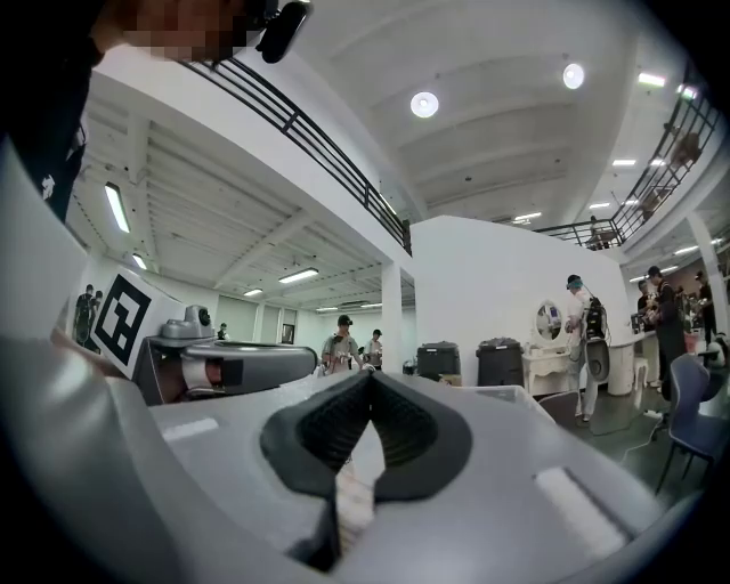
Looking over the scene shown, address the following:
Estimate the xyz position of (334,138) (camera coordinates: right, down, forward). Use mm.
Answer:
(-610, -2582, 2399)

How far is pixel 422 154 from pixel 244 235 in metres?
5.187

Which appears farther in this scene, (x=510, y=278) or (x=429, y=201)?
(x=429, y=201)

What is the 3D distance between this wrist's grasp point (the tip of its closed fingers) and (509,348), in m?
2.373

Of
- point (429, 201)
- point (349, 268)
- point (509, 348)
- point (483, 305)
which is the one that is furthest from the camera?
point (429, 201)

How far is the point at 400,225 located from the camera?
3.679 metres

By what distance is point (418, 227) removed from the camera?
3599mm

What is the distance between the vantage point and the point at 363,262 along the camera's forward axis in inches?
128.15

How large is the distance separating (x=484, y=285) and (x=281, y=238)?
3232 millimetres

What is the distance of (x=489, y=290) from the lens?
254.7cm

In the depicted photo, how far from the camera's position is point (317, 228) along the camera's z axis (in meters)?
2.228

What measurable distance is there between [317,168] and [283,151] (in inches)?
16.02

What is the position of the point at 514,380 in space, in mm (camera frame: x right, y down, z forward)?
(1725, 1114, 1520)

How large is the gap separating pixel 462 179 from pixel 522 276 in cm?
444.4

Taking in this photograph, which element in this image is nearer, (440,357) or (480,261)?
(440,357)

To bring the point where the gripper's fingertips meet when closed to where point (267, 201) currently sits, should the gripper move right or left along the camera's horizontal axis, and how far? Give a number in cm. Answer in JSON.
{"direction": "left", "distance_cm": 115.6}

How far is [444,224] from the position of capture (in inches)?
129.57

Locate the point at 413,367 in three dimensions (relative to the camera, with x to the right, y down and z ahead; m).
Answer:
(0.939, 1.746, 3.421)

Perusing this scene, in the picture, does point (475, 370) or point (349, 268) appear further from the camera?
point (349, 268)

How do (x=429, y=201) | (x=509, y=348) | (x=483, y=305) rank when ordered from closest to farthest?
(x=509, y=348) → (x=483, y=305) → (x=429, y=201)

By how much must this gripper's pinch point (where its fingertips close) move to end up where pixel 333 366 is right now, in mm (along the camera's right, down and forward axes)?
(-482, 1027, 2054)

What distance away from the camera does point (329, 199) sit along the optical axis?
5.333 ft

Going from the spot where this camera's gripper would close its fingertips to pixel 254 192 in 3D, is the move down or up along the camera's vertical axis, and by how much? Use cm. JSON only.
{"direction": "up", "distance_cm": 107.4}

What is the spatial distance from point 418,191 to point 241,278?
19.926 feet

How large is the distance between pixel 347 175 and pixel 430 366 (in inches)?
122.03

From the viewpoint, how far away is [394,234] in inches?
133.26

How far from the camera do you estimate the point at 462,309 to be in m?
2.709
